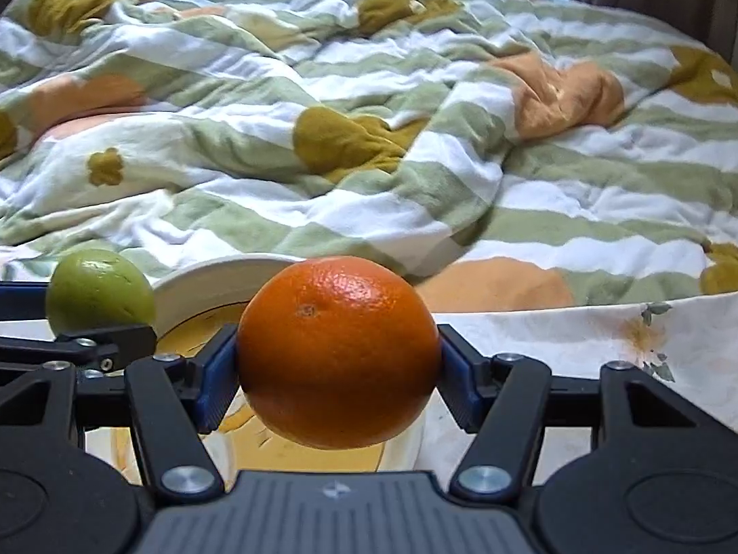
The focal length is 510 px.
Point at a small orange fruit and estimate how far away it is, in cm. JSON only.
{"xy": [336, 340], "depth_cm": 10.8}
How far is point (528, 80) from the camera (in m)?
0.70
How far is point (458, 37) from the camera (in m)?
0.84
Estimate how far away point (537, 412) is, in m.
0.07
